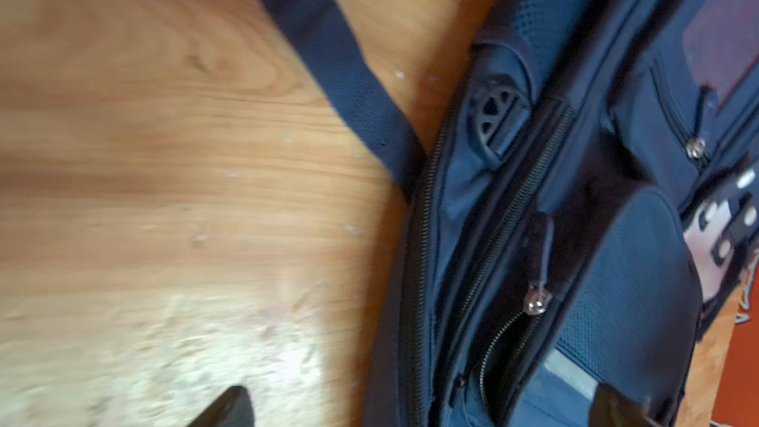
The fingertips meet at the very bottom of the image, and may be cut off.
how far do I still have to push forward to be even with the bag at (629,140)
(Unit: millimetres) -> 135 millimetres.
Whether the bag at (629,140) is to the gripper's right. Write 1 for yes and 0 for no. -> 1
